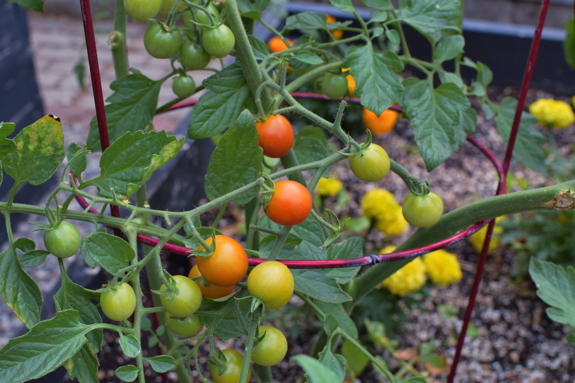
lens-to-tomato calyx at (266, 190) distance (millimetres)	419
the diseased leaf at (133, 161) span across (millimetres)	32
the green unripe tomato at (370, 164) physical width (millimetres)	24
the diseased leaf at (133, 161) real-world length (millimetres)	72
the ripe orange cherry tomato at (224, 262) width (millimetres)	28
the diseased leaf at (133, 161) observed depth (millimetres)	454
the tomato calyx at (266, 190) estimated length (millimetres)	24
